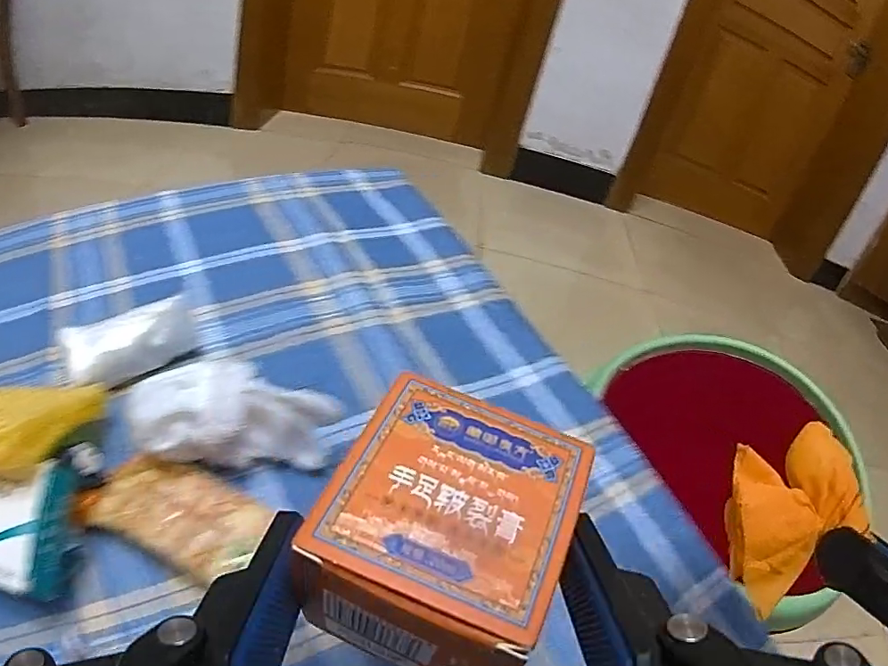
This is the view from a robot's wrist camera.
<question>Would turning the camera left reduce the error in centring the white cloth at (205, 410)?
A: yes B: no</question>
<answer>A</answer>
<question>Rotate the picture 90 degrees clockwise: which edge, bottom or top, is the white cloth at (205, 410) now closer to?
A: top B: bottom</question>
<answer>A</answer>
